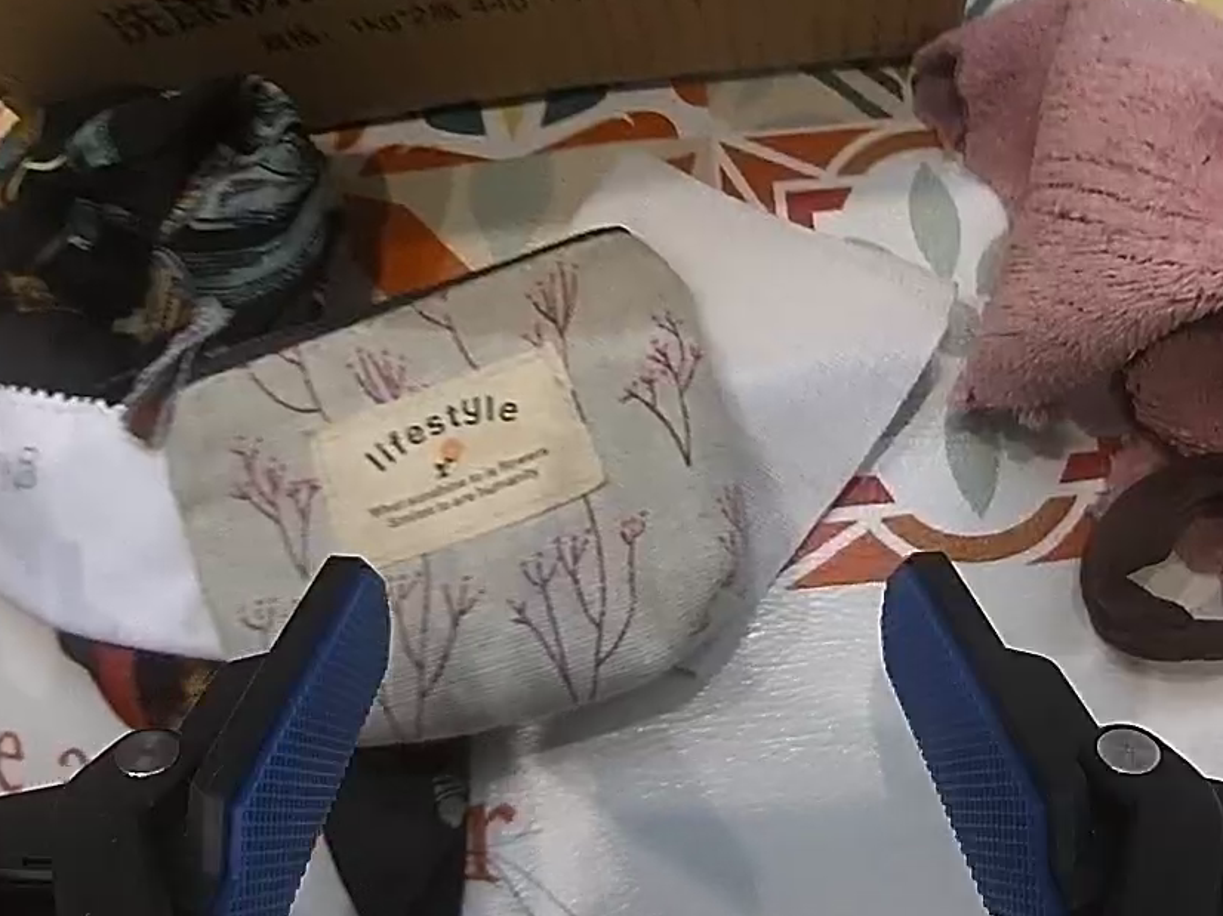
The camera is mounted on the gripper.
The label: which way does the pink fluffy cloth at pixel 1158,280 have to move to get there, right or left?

left

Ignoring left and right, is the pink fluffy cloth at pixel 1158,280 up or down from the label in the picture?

up

